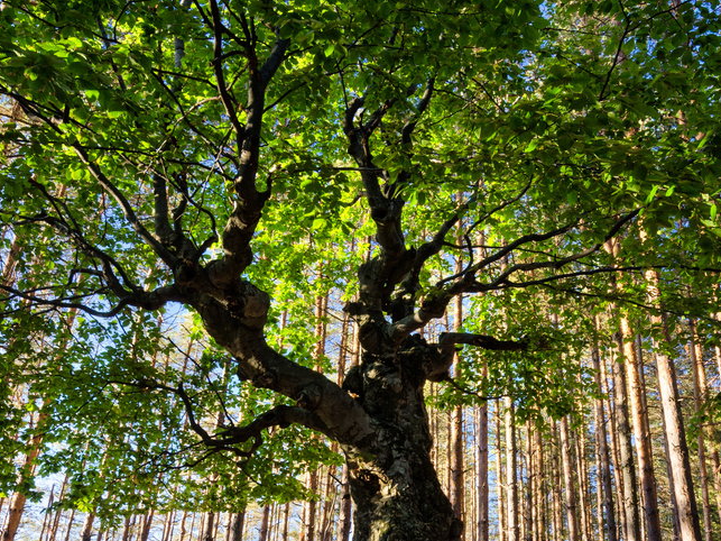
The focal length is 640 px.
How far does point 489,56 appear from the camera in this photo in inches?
215

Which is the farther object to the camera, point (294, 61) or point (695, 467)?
point (695, 467)

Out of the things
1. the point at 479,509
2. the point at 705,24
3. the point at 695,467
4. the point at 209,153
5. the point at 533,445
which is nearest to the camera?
the point at 705,24

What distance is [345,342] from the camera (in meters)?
17.6

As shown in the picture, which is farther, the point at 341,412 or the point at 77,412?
the point at 77,412

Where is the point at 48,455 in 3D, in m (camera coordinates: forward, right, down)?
(8.35, -4.22, 2.52)

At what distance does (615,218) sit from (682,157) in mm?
1739

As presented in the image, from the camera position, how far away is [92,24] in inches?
196

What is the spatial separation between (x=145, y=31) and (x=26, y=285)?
3.54 m

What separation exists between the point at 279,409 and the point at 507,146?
12.6ft

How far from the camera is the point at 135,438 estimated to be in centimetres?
863

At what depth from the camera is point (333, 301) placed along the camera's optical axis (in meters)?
22.7

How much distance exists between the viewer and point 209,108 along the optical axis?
7.13m

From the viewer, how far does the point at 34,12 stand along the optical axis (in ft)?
14.5

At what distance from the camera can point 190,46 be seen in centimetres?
579

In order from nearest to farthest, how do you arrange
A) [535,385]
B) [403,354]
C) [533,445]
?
[403,354]
[535,385]
[533,445]

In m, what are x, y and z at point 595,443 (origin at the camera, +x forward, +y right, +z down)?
(25.03, 9.28, 6.97)

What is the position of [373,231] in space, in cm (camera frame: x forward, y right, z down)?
(1016, 19, -56)

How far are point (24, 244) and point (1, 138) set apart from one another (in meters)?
2.42

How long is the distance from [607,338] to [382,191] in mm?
3871

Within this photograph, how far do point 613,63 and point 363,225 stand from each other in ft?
18.7

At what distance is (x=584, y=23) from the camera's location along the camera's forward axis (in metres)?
12.1

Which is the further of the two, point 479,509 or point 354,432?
point 479,509
